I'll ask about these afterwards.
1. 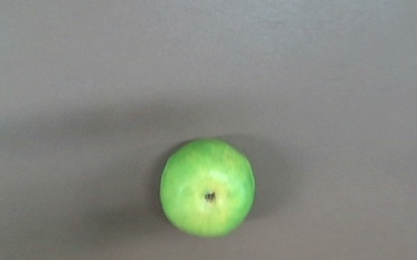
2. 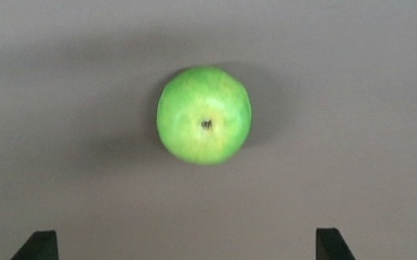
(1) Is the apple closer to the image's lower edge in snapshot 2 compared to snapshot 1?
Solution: No
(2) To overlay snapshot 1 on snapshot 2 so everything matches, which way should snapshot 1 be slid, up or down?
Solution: Up
